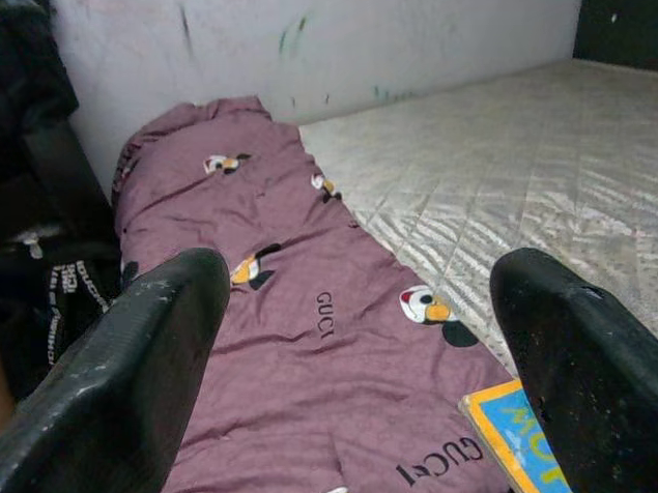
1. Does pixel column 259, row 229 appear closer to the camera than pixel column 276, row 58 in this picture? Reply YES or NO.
YES
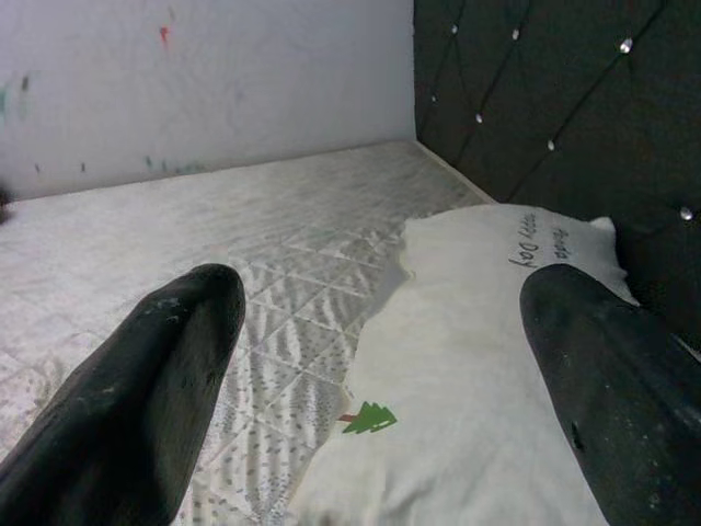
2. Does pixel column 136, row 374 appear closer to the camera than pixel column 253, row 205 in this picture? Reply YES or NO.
YES
